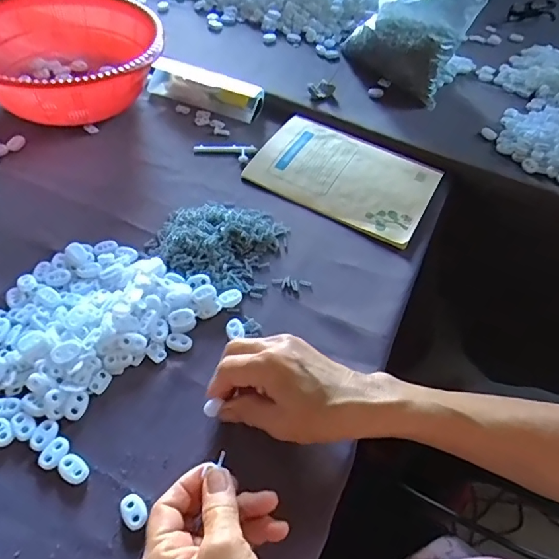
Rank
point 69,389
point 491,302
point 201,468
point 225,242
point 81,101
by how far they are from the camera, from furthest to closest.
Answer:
point 491,302 > point 81,101 > point 225,242 > point 69,389 > point 201,468

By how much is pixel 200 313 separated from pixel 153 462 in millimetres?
130

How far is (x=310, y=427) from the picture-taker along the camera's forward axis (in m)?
0.334

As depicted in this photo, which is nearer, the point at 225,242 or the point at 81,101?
the point at 225,242

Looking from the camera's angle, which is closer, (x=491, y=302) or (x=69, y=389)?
(x=69, y=389)

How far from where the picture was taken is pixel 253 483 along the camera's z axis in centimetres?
36.3

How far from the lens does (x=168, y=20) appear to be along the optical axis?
2.591ft

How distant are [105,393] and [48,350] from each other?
5.7 cm

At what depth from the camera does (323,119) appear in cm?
64.6

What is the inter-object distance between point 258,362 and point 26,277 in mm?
249

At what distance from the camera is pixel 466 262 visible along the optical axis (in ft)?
2.421

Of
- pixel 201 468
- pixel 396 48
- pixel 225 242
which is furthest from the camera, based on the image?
pixel 396 48

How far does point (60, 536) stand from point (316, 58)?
2.280 ft

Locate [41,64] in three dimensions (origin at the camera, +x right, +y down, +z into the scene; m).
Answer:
(-0.327, -0.297, 0.665)

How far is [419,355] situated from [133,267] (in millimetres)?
621

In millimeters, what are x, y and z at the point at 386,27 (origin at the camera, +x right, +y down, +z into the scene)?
(156, -368, 685)

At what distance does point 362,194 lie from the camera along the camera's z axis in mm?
553

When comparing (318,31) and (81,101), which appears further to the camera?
(318,31)

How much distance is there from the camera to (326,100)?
663 mm

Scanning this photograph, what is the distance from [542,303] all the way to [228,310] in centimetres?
52.6

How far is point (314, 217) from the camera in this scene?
54.0 centimetres

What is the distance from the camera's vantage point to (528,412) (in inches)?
13.98

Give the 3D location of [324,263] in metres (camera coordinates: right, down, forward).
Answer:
(0.046, -0.016, 0.495)
